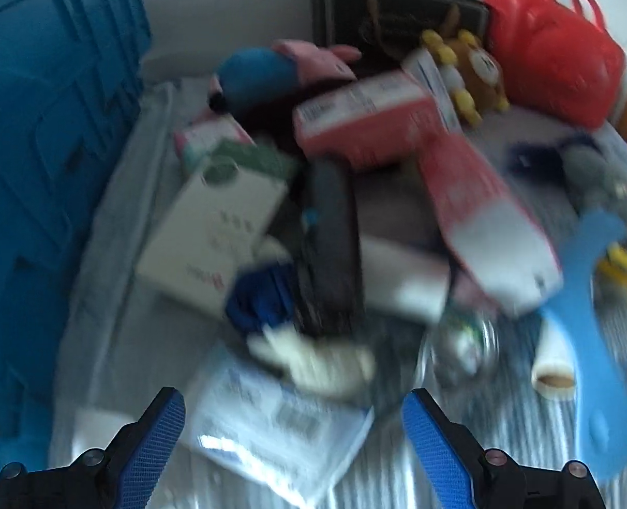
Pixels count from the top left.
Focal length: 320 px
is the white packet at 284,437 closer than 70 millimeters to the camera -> No.
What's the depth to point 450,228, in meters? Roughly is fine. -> Around 0.16 meters.
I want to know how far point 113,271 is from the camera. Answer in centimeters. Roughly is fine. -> About 25 centimeters from the camera.
